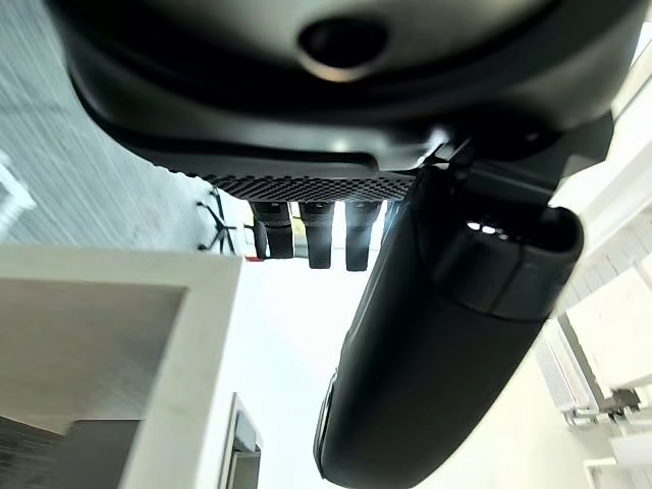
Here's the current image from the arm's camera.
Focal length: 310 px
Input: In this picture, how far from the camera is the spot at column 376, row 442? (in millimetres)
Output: About 78 mm
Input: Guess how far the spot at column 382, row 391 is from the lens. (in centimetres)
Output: About 7.1 cm
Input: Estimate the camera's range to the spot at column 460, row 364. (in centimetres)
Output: About 6.4 cm
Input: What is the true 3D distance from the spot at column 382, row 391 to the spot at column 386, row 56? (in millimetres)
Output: About 66 mm
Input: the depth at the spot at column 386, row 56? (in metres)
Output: About 0.046 m
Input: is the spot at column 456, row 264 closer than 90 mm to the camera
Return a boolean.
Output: True
